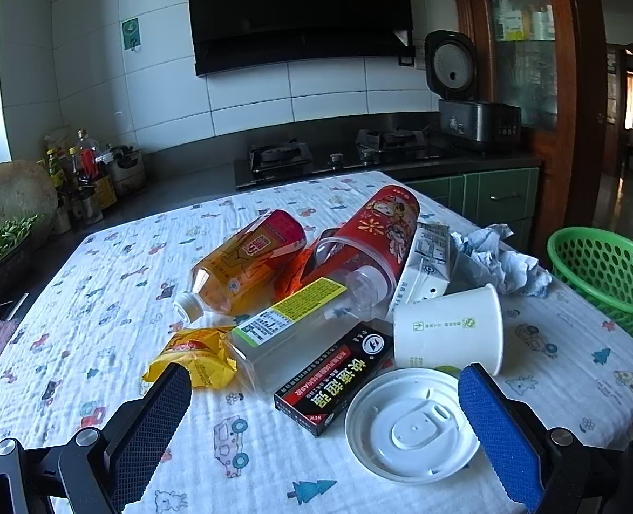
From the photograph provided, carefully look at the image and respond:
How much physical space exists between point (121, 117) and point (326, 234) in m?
1.225

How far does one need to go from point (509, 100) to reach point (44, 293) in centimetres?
172.9

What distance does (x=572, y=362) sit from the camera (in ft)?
0.751

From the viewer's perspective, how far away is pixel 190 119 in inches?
46.68

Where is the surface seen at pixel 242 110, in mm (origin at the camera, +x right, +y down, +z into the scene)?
(-298, -589, 1228)

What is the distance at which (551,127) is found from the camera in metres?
1.012

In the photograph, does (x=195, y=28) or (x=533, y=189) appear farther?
(x=533, y=189)

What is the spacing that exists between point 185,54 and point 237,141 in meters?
0.436

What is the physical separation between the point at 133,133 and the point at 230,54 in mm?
496

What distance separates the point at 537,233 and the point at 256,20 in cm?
139.6

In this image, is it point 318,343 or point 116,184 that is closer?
point 318,343

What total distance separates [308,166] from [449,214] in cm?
57.9

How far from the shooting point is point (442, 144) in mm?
1208

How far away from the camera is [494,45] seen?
112.0 cm

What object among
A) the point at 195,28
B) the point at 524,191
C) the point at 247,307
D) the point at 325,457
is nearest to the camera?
the point at 325,457

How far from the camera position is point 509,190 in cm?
104.9

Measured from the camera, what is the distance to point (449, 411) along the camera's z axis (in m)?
0.214

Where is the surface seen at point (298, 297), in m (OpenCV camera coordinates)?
(-0.016, 0.034, 0.282)

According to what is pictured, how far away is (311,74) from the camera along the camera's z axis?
4.013 feet

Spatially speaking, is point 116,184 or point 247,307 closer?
point 247,307

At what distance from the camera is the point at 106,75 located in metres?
0.991

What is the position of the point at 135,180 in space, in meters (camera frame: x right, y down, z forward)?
(-0.650, -0.279, 1.049)

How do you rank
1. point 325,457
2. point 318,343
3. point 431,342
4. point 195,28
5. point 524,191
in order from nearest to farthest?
point 325,457
point 431,342
point 318,343
point 195,28
point 524,191
